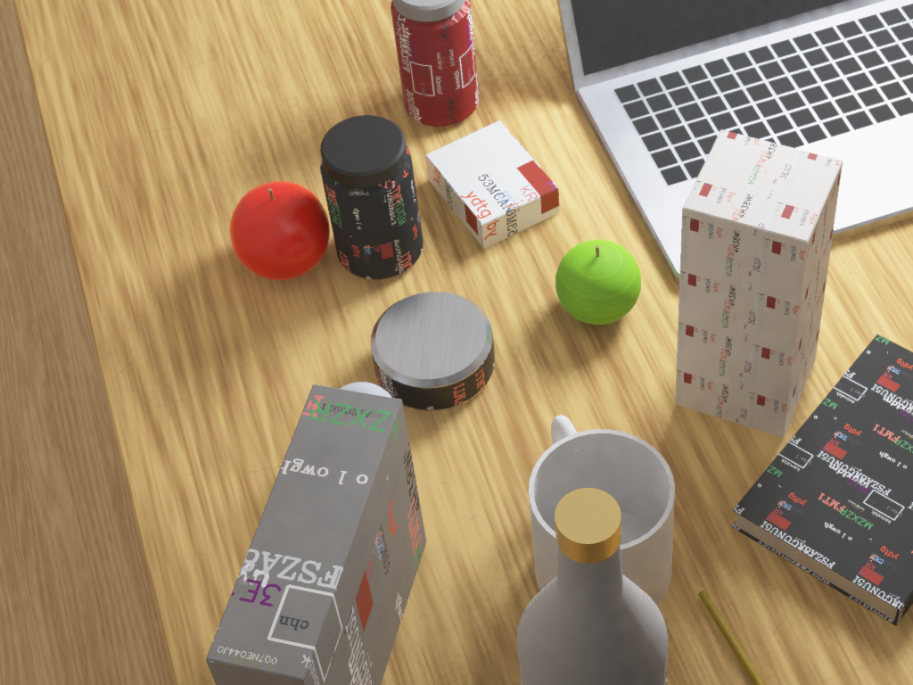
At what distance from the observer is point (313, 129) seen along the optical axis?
4.523ft

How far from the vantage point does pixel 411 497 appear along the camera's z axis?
3.514ft

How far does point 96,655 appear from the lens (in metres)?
1.903

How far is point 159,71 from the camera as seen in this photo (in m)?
1.435

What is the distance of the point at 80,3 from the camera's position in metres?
1.497

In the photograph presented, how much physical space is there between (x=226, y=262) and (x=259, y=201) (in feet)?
0.249

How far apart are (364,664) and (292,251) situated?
1.118 feet

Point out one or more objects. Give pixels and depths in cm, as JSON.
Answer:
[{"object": "laptop", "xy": [748, 86], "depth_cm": 135.4}, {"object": "box", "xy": [492, 184], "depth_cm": 128.8}]

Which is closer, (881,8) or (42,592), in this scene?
(881,8)

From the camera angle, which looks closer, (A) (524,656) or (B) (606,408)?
(A) (524,656)

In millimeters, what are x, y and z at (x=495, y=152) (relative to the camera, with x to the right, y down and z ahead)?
(29, -143, 1308)

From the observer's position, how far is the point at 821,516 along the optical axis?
43.22 inches

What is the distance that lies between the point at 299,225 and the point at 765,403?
353mm

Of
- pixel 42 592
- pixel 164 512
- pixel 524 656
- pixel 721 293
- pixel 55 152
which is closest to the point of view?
pixel 524 656

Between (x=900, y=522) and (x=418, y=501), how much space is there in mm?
304

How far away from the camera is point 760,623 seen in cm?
107.8

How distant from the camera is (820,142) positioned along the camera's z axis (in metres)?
1.310

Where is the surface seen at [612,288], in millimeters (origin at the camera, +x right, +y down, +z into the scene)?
(108, -37, 1193)
